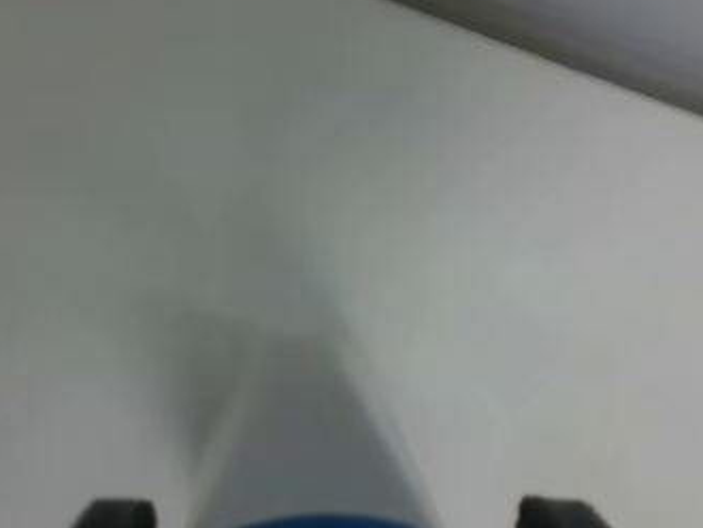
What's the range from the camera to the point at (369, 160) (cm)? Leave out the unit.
24.6
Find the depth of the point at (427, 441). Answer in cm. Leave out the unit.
24.0
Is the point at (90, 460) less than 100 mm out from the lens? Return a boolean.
False
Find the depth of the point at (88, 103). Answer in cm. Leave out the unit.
24.1
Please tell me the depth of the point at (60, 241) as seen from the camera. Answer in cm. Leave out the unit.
23.8
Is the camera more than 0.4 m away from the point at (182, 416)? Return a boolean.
False
